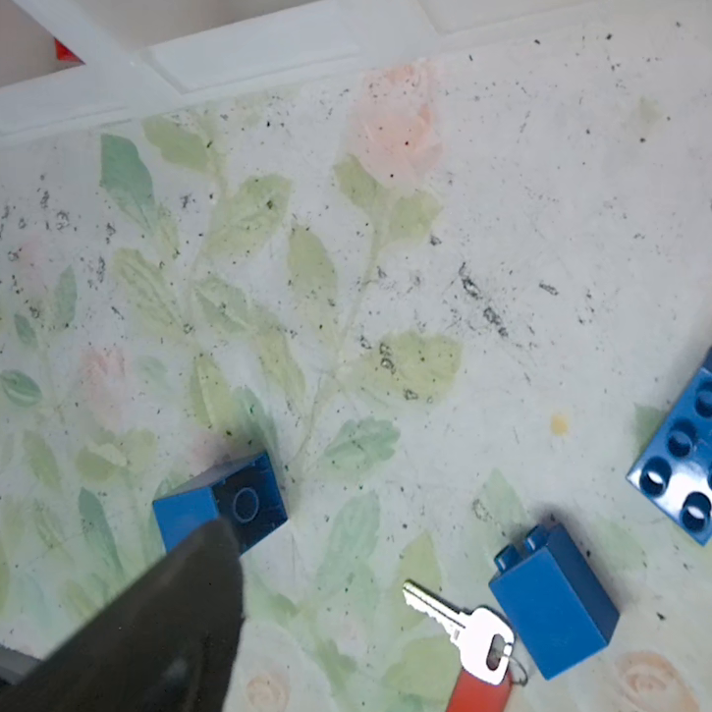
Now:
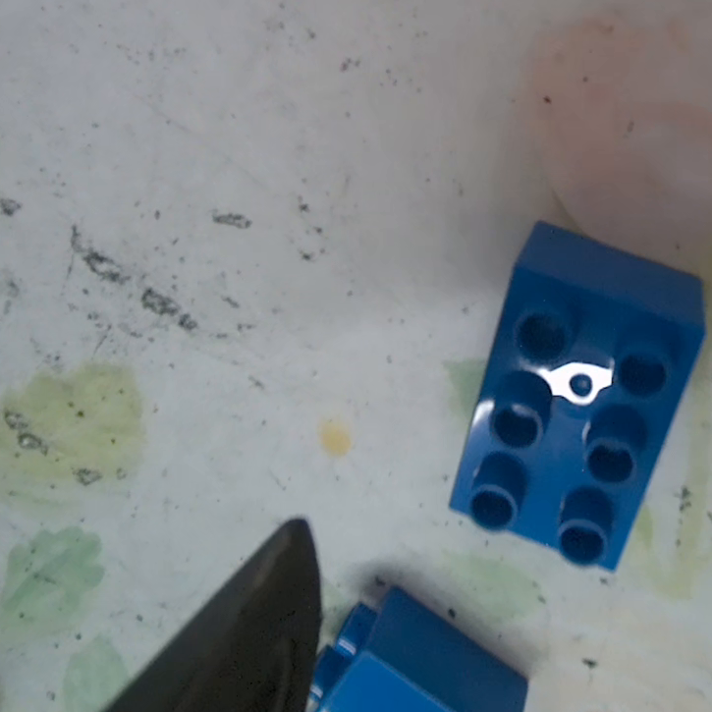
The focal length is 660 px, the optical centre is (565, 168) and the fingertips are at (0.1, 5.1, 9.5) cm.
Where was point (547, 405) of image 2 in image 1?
[696, 440]
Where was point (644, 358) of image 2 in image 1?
out of view
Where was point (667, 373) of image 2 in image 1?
out of view
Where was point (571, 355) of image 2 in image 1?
out of view
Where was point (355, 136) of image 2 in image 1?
[628, 271]
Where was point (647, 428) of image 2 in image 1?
out of view
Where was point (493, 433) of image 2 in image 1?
[664, 444]
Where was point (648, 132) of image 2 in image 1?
out of view
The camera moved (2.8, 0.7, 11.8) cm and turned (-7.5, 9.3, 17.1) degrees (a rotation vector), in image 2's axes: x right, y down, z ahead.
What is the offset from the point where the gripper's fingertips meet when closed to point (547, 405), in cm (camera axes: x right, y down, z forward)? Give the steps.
In image 1: (696, 440)
Lens distortion: small, but non-square pixels can throw off triangulation
Depth by eye ≈ 10.8 cm
Right of the camera ≈ -0.3 cm
Down from the camera ≈ 3.6 cm
From the fingertips = (right, down, depth) - fingertips = (-0.3, 3.6, 10.8) - (0.1, 5.1, 9.5) = (-0.4, -1.5, 1.3) cm
Between the fingers? no
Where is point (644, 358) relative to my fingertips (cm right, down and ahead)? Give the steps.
In image 1: out of view, so can't triangulate
Depth by eye ≈ 10.4 cm
Right of the camera ≈ 1.2 cm
Down from the camera ≈ 2.8 cm
From the fingertips = (right, down, depth) - fingertips = (1.2, 2.8, 10.4) - (0.1, 5.1, 9.5) = (1.1, -2.3, 0.9) cm
Between the fingers? no
